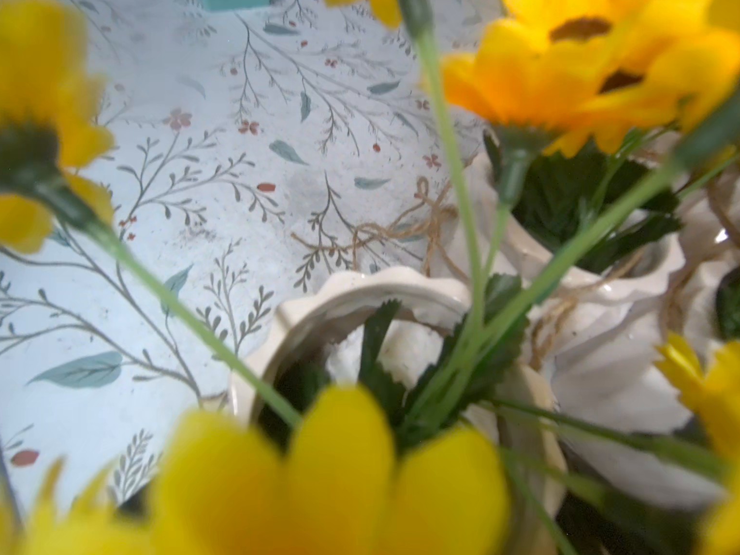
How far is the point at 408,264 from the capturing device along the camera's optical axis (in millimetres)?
196

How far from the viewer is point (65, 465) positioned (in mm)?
133

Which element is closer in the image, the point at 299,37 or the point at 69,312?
the point at 69,312

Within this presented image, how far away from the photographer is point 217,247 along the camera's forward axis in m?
0.186

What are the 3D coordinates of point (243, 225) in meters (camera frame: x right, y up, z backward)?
(-0.074, 0.029, -0.195)

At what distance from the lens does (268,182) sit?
213 millimetres

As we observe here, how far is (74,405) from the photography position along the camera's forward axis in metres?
0.143

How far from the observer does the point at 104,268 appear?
6.78 inches

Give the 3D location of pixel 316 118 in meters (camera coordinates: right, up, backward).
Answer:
(-0.040, 0.113, -0.248)

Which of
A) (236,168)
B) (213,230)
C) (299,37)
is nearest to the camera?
(213,230)

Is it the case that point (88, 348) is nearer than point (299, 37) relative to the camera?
Yes

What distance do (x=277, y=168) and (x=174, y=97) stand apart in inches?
3.79

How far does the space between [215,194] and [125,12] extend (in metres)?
0.210

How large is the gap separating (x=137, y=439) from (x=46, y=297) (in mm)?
84

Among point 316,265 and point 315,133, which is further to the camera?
point 315,133

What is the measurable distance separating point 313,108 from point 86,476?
23.9cm

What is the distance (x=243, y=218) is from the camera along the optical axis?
198mm

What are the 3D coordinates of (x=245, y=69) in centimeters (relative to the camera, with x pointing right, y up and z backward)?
(-9.9, 15.6, -26.4)

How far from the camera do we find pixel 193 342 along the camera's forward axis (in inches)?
6.28

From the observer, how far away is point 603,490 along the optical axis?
0.068 m

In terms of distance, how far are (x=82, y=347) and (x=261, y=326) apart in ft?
0.254

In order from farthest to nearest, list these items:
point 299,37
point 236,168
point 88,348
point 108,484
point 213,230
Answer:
point 299,37 > point 236,168 > point 213,230 > point 88,348 > point 108,484

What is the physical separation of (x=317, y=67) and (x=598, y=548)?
32.1 centimetres
